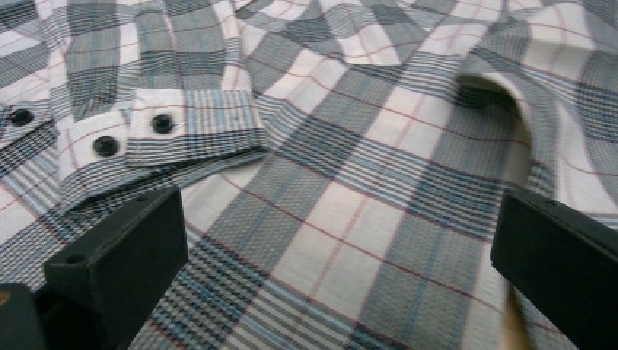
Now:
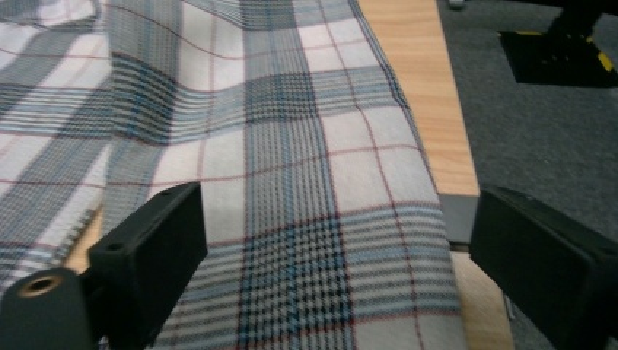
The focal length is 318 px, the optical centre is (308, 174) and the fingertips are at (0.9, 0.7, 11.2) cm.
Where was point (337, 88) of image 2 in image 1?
out of view
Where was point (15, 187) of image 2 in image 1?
[384, 266]
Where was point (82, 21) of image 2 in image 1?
[385, 68]
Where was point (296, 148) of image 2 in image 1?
out of view
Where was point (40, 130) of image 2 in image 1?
[387, 198]
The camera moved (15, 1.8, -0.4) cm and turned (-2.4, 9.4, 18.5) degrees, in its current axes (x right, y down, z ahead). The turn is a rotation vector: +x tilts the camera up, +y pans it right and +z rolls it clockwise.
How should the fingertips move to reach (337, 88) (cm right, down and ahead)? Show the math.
In image 1: out of view, so can't triangulate
Depth ≈ 16.0 cm
Right of the camera = (x − centre x) × depth ÷ focal length = (337 − 308) × 16.0 ÷ 318 = 1.5 cm
Down from the camera = (y − centre y) × depth ÷ focal length = (88 − 174) × 16.0 ÷ 318 = -4.3 cm
From the fingertips = (right, down, depth) − fingertips = (1.5, -4.3, 16.0) − (0.9, 0.7, 11.2) = (0.6, -5.0, 4.8) cm
Between the fingers? no
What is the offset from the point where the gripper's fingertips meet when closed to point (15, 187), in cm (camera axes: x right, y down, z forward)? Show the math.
In image 1: (384, 266)
Lens distortion: small
Corrected for the turn = (384, 266) rotated by (2.4, -9.4, -18.5) degrees = (353, 230)
Parallax in x = 353 − 15 = 338 px
Pixels from centre = 353 − 308 = 45 px
Depth = (focal length × move right − pixels from centre × move ahead) ÷ parallax = (318 × 15 − 45 × (-0.4)) ÷ 338 = (4770 − (-18)) ÷ 338 = 4788 ÷ 338 = 14.2 cm
Right of the camera = (x − centre x) × depth ÷ focal length = (15 − 308) × 14.2 ÷ 318 = -13.1 cm
Down from the camera = (y − centre y) × depth ÷ focal length = (187 − 174) × 14.2 ÷ 318 = 0.6 cm
From the fingertips = (right, down, depth) − fingertips = (-13.1, 0.6, 14.2) − (0.9, 0.7, 11.2) = (-14.0, -0.1, 3.0) cm
Between the fingers? no
